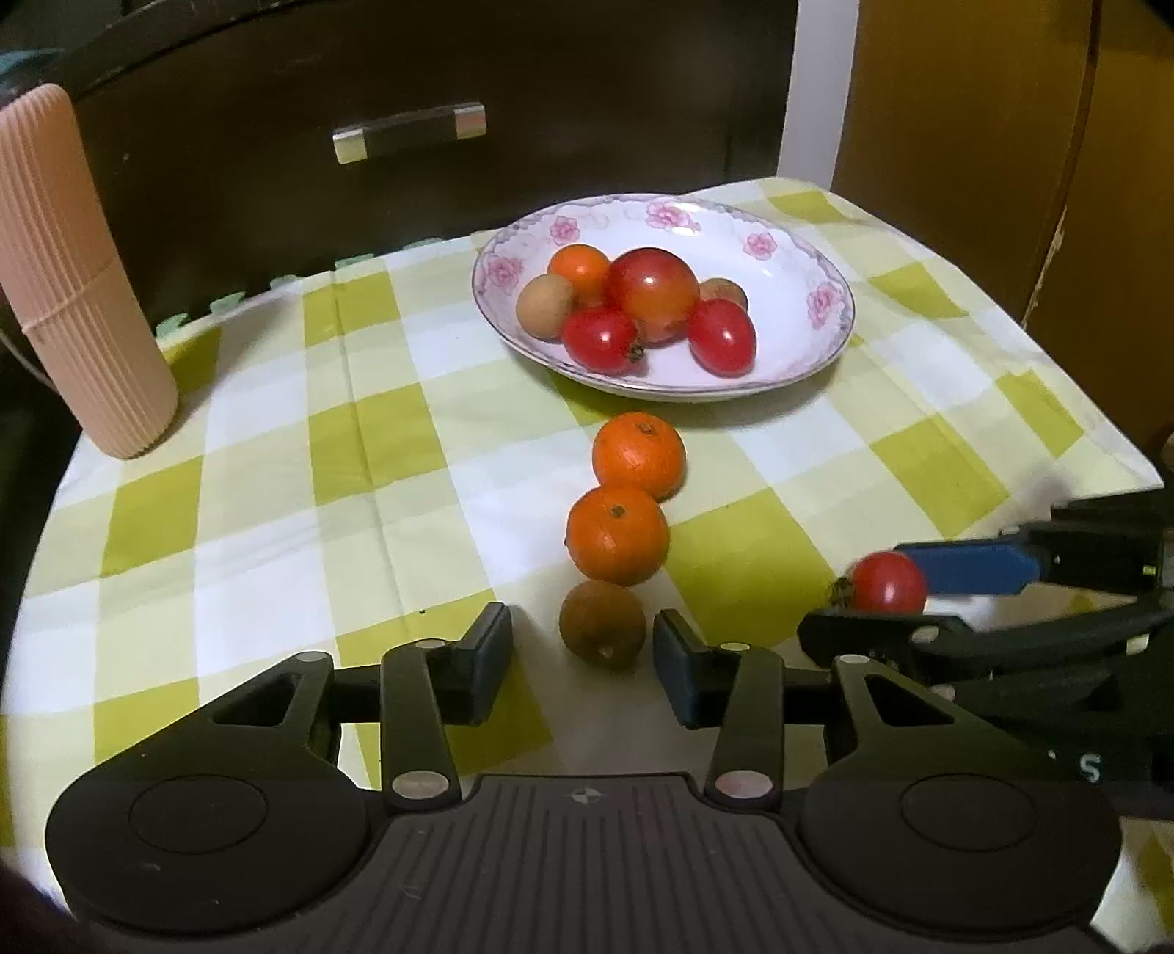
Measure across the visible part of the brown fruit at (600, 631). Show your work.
Physical size ≈ 2.4 cm
Endpoints: (589, 664), (616, 584)
Size in the image = √((616 - 589)² + (664 - 584)²) = 84 px
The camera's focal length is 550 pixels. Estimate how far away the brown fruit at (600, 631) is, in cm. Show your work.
Distance from the camera = focal length · physical size / size in the image = 550 · 2.4 / 84 = 15.7 cm
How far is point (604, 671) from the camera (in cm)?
16.2
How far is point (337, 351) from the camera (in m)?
0.256
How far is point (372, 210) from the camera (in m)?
0.297
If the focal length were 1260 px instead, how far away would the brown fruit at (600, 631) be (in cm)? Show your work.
Distance from the camera = focal length · physical size / size in the image = 1260 · 2.4 / 84 = 36.0 cm
